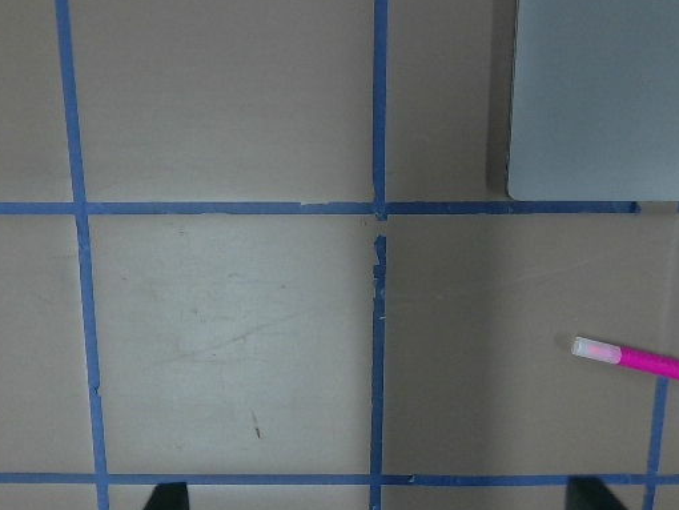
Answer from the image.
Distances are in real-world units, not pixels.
how far away is the spot at pixel (485,441) from the spot at pixel (188,425) 0.256 m
What depth does the camera see the spot at pixel (485,441) at? 0.530 m
If I'm looking through this camera, how far away is the spot at pixel (493,144)? 0.483 m
What's the 3D distance the spot at pixel (422,63) to the spot at pixel (19,272)? 0.362 m
The spot at pixel (19,272) — depth? 0.496 m
Let me know the depth of the spot at pixel (474,262). 0.500 m
Based on this photo, what's the distance between the spot at pixel (493,144) and the spot at pixel (474,262)? 0.094 m
